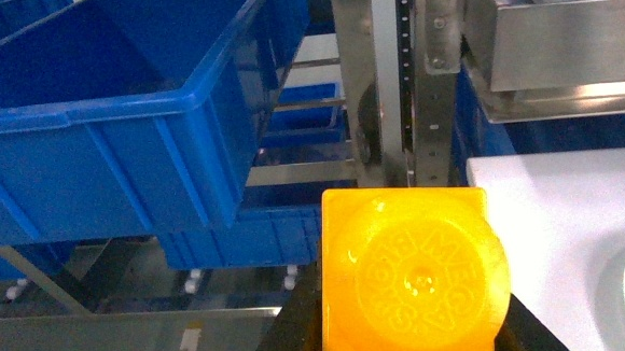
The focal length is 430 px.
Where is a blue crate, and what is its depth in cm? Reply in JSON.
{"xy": [130, 134], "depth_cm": 39.2}
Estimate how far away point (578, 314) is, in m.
0.33
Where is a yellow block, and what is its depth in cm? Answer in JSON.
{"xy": [417, 277], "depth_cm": 7.2}
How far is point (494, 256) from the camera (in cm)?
6.9
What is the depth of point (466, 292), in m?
0.07
